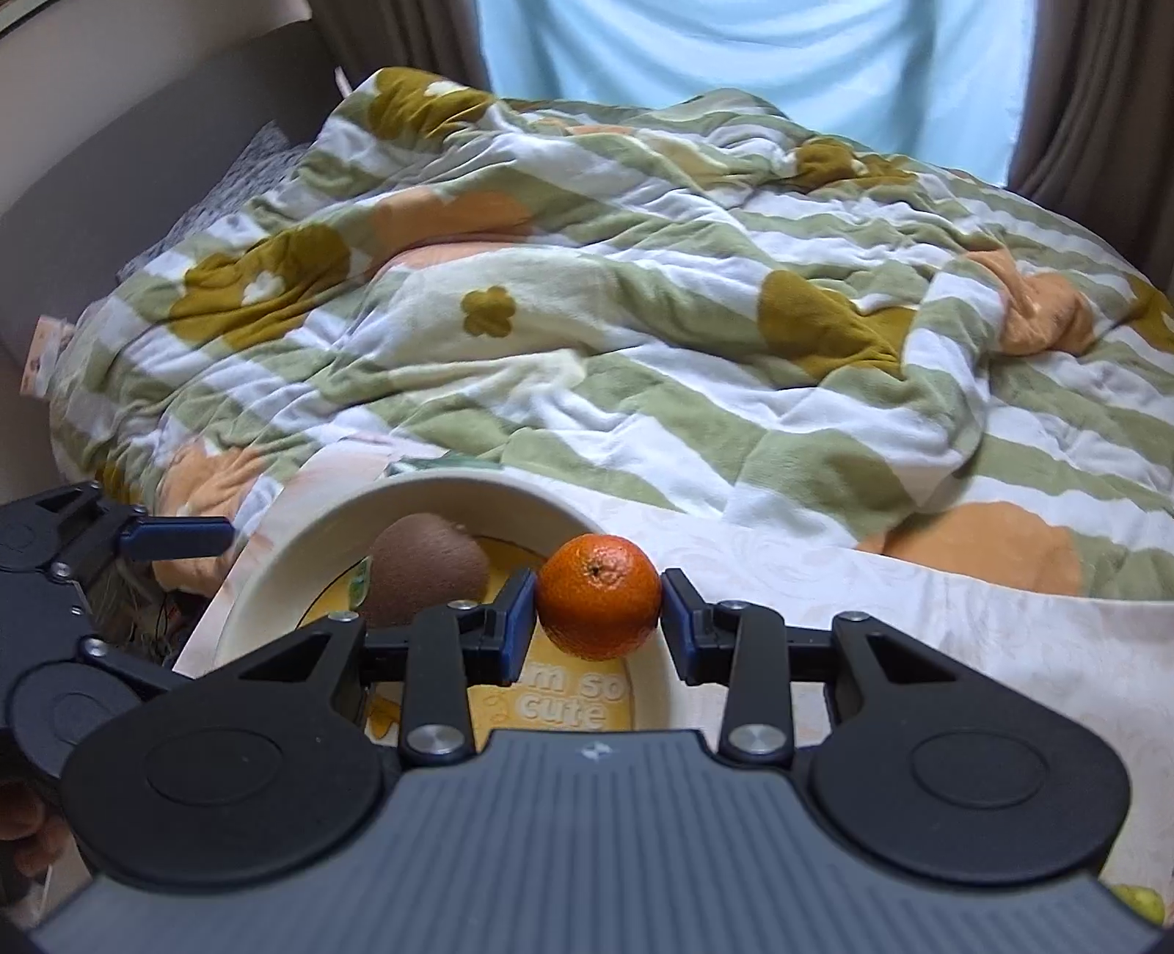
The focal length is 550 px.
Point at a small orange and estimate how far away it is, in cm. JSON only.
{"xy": [598, 594], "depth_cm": 12.5}
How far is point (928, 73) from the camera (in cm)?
81.4
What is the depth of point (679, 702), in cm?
16.5
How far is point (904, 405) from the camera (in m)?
0.41
